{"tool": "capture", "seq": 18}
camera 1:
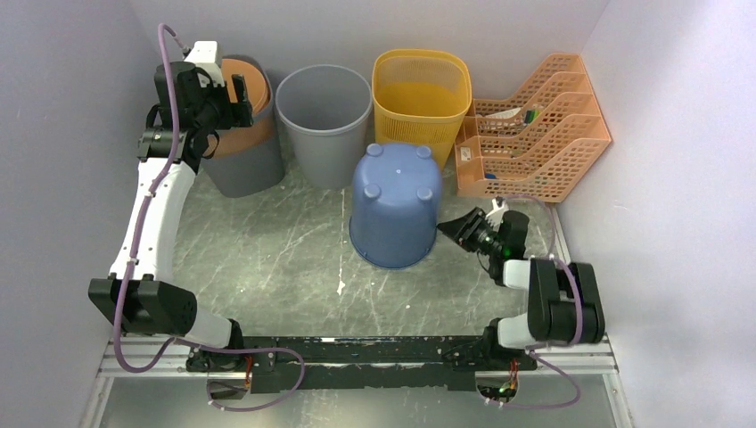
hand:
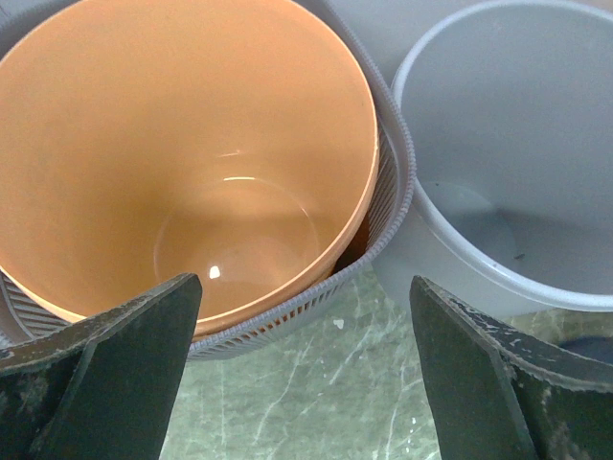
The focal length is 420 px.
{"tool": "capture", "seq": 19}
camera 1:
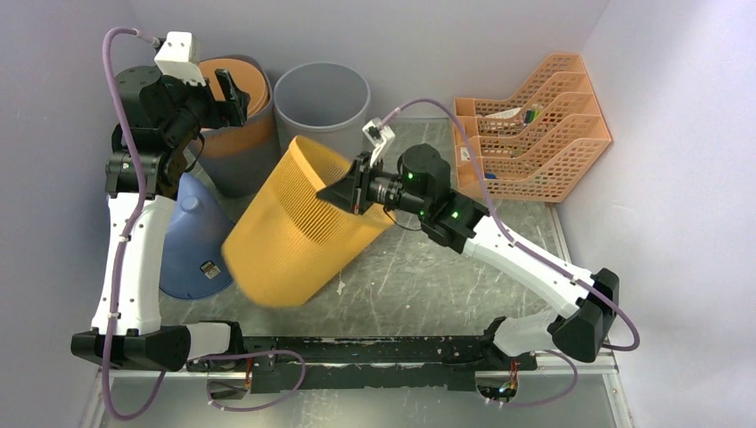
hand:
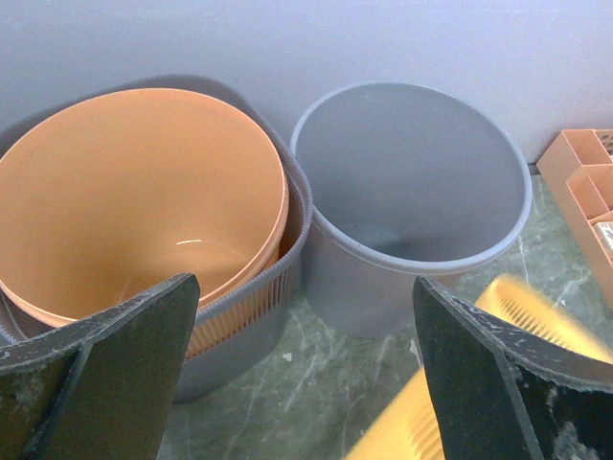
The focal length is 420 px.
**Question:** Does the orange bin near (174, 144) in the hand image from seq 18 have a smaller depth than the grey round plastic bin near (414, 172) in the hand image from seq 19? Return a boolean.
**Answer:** true

